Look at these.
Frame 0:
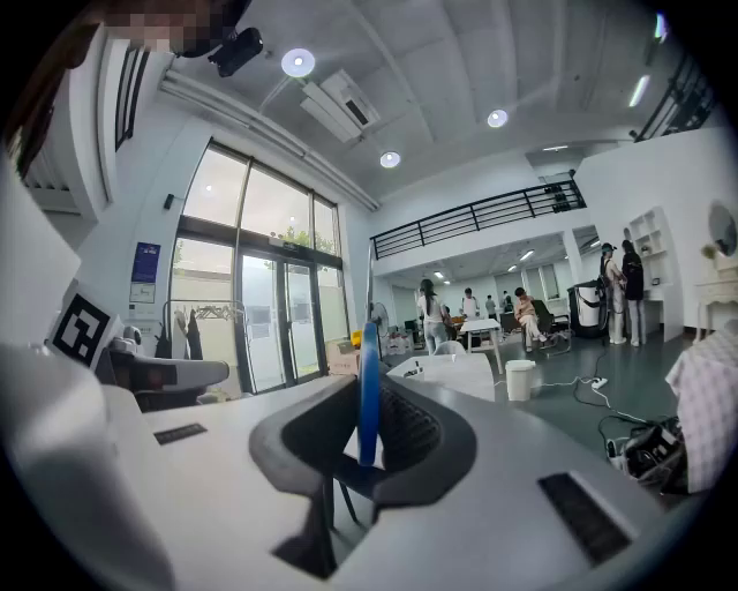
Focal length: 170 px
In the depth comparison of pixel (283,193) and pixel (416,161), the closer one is pixel (283,193).
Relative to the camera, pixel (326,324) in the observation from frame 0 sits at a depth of 370 centimeters.
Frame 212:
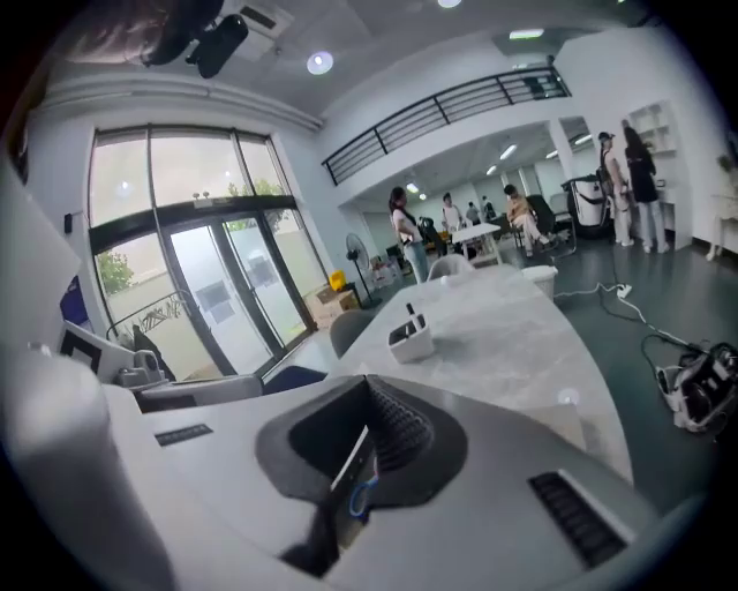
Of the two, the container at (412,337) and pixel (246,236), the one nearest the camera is the container at (412,337).
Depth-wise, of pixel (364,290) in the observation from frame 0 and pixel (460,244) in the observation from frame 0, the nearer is pixel (460,244) in the observation from frame 0.
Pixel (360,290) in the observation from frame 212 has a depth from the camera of 400 centimeters.
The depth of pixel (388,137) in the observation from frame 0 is 385 centimeters.
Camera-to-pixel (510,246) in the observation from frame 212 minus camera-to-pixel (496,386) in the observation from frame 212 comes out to 323 centimeters.
